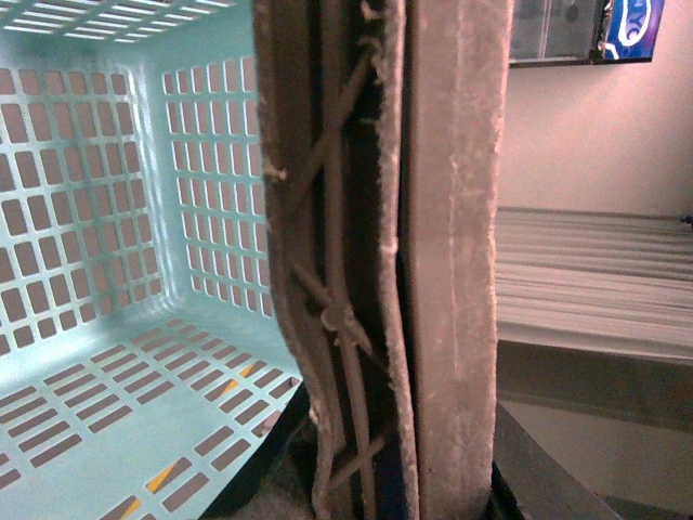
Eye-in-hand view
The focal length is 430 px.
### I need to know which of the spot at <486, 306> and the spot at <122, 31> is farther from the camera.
the spot at <122, 31>

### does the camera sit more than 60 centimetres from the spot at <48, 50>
no

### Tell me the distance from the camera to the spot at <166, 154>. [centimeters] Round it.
about 33 centimetres

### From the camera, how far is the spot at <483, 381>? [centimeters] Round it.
about 7 centimetres

